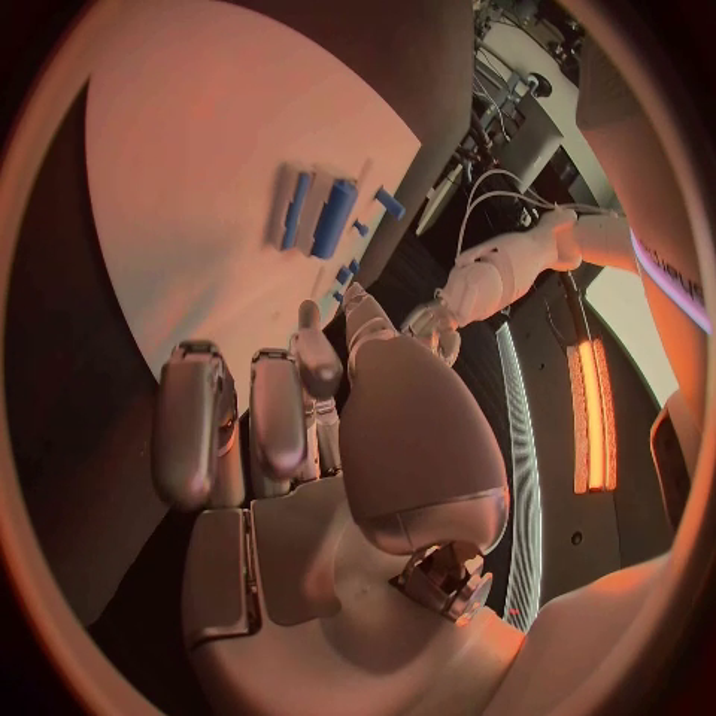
**Quick one: depth of the spot at 334,206? (in cm)**
14.6

**Which sits in front relative to the camera, the spot at 357,223 or the spot at 485,312?**
spot at 357,223

**Which has the larger distance to the camera, the spot at 336,199 or the spot at 175,311?**
spot at 336,199

**How big is the depth gap between the spot at 252,340 and the spot at 294,249? (in cm)**
3.2

**How far is the spot at 357,223 away from the spot at 252,340? (in cm)**
17.7

**How far are the spot at 336,199 and the spot at 334,206 from each other? (in cm)**
0.5

**Q: distance between the spot at 485,312 and the spot at 294,249? (in cm)**
33.9

